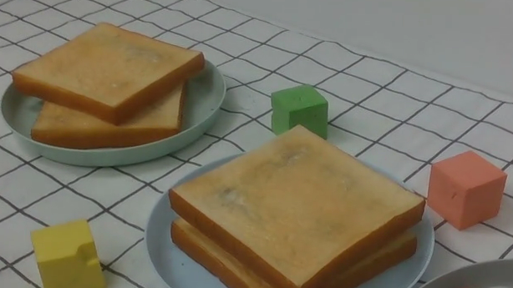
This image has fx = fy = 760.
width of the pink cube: 4.9 centimetres
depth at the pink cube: 50.0 centimetres
